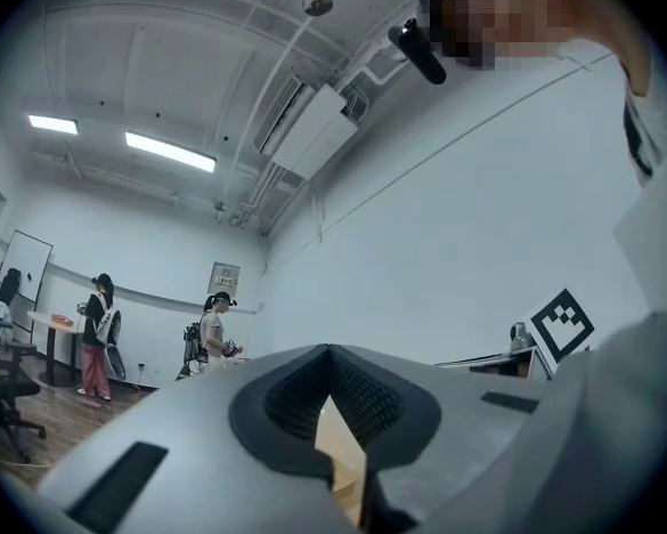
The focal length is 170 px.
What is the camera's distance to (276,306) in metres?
2.39

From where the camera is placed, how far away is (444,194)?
2.909ft

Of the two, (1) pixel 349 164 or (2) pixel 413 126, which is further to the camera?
(1) pixel 349 164

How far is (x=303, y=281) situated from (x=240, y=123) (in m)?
2.20

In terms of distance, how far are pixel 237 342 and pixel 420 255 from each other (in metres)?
3.01

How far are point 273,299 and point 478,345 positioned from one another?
8.248 ft

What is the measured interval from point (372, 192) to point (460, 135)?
794 mm

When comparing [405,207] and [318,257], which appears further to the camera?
[318,257]

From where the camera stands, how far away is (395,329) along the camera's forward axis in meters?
0.97

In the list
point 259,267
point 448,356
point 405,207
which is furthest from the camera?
point 259,267

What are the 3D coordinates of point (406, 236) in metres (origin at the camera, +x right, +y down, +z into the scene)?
(0.470, -0.192, 1.047)

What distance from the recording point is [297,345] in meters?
1.76

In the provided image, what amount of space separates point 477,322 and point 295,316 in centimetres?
169.1

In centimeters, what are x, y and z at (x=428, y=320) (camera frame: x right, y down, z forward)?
(50.4, 28.5, 83.6)

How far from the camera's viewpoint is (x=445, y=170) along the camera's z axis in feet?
2.93

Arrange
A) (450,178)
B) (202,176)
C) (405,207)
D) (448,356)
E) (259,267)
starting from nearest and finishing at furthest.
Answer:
(448,356)
(450,178)
(405,207)
(202,176)
(259,267)

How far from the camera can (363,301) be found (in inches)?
47.66

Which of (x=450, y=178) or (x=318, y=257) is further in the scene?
(x=318, y=257)

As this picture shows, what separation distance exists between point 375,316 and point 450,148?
123.4cm

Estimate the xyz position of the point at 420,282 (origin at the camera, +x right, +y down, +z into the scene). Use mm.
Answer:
(493, 90, 920)

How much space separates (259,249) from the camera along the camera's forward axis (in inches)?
127.81

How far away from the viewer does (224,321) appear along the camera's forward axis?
2.54 metres

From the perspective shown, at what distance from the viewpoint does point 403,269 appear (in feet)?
3.35
